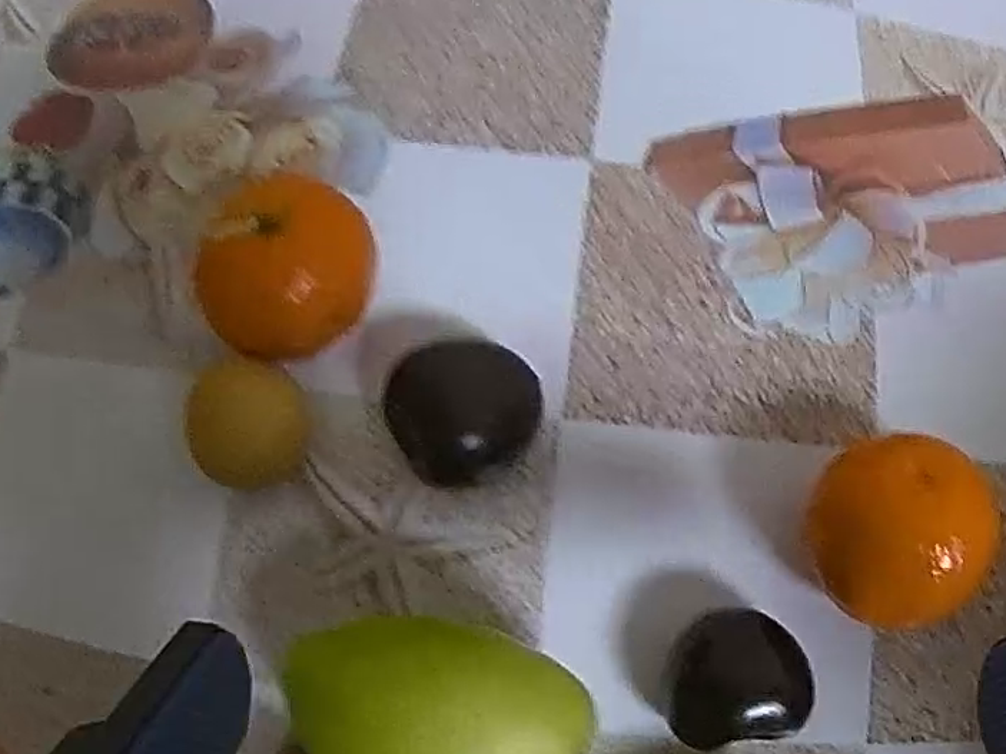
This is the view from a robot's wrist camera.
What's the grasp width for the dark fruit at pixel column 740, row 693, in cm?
Around 2.6 centimeters across.

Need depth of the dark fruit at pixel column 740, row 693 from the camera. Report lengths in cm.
That's 14.3 centimeters.

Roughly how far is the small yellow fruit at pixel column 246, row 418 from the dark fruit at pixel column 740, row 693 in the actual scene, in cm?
Straight line: 10.1 centimeters.

